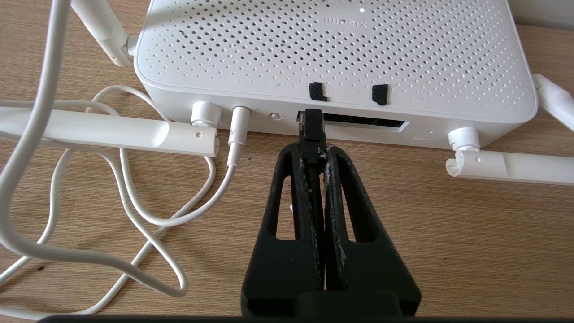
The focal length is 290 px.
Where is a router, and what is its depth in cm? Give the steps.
Position in the image: (337, 54)
Edge pixels: (136, 74), (531, 74)
Size in the image = 531 − 136 = 395 px
True size ≈ 19.6 cm
Distance = focal length × true size / size in the image = 290 × 19.6 / 395 = 14.4 cm
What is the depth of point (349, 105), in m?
0.135
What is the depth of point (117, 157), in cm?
15.0
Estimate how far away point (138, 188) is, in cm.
14.6
